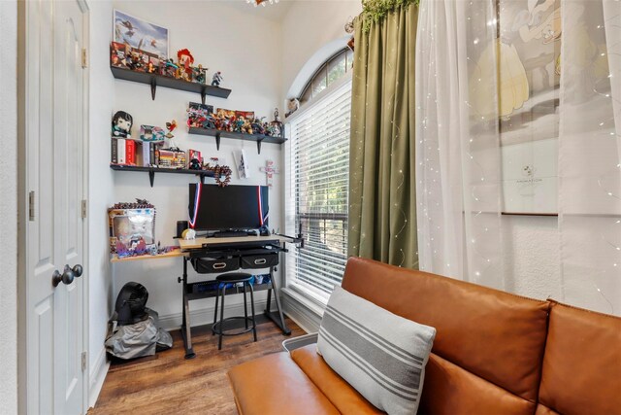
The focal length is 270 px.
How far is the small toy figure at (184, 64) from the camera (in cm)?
278.7
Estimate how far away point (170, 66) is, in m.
2.676
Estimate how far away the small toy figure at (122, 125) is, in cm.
251.4
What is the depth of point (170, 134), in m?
2.768
